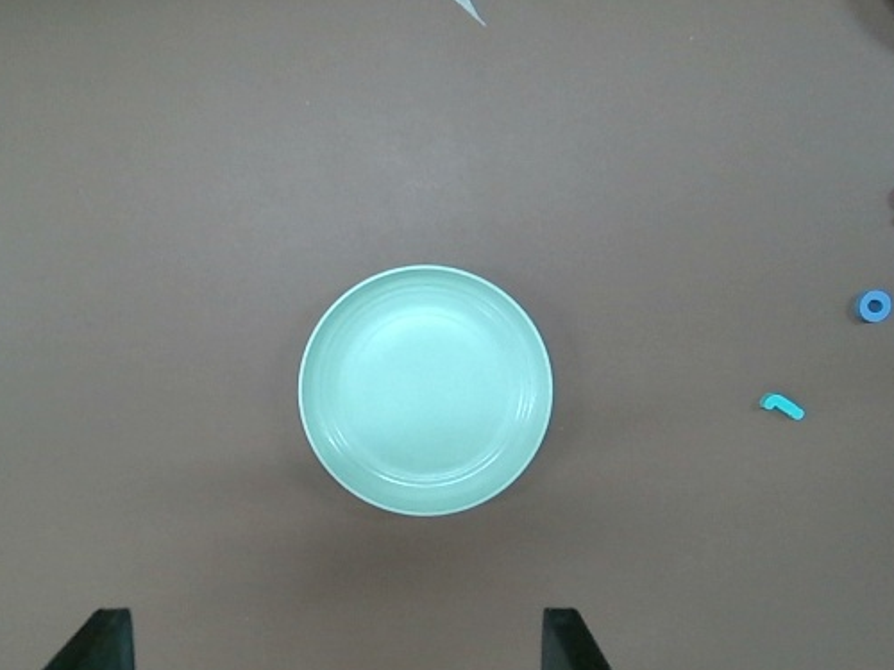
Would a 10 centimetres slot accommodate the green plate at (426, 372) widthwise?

Nope

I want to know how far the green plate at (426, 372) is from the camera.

Approximately 559 millimetres

